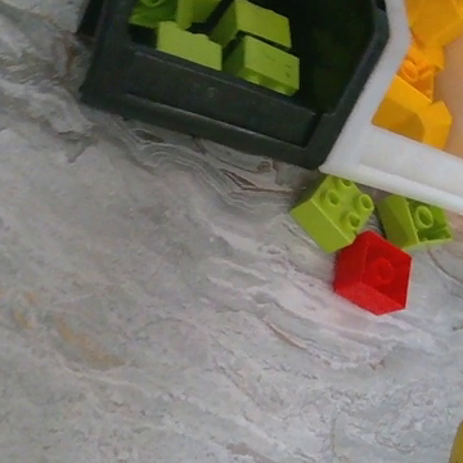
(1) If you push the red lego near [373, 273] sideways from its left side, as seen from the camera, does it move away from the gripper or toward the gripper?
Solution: away from the gripper
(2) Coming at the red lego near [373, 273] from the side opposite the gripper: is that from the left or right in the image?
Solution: right
